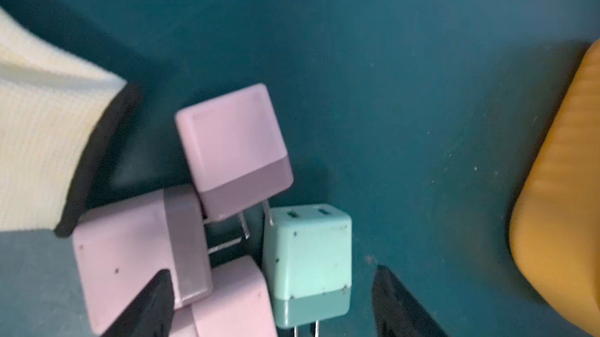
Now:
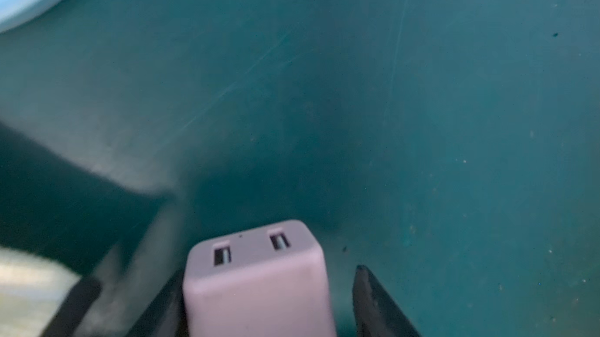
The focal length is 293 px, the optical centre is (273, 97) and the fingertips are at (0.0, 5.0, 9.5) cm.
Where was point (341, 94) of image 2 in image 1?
[291, 10]
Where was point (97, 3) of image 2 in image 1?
out of view
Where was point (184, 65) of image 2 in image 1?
out of view
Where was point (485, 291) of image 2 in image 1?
[389, 156]
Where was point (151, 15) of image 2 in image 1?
out of view
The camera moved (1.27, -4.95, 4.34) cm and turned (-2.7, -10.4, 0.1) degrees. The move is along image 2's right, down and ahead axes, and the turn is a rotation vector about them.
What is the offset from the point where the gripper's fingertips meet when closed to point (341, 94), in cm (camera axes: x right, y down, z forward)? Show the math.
Same point in image 1: (291, 10)
Lens distortion: small
Corrected for the turn = (291, 10) rotated by (2.7, 10.4, -0.1) degrees = (346, -8)
Disparity in y = -8 − 94 = -102 px
Pixels from centre = -8 − 97 = -105 px
Depth = (focal length × move down − pixels from centre × move ahead) ÷ disparity = (293 × (-4.95) − (-105) × 4.34) ÷ (-102) = (-1450.35 − (-455.7)) ÷ (-102) = -994.65 ÷ (-102) = 9.8 cm
Right of the camera = (x − centre x) × depth ÷ focal length = (341 − 273) × 9.8 ÷ 293 = 2.3 cm
Down from the camera = (y − centre y) × depth ÷ focal length = (94 − 97) × 9.8 ÷ 293 = -0.1 cm
Offset = (right, down, depth) − fingertips = (2.3, -0.1, 9.8) − (0.0, 5.0, 9.5) = (2.3, -5.1, 0.3) cm
Would closing now pinch that exact spot? no
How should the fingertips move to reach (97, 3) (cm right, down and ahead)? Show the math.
Same point in image 1: out of view, so can't triangulate
Depth ≈ 8.7 cm
Right of the camera ≈ -5.3 cm
Down from the camera ≈ -2.6 cm
Offset = (right, down, depth) − fingertips = (-5.3, -2.6, 8.7) − (0.0, 5.0, 9.5) = (-5.3, -7.6, -0.8) cm
Would closing now pinch that exact spot? no
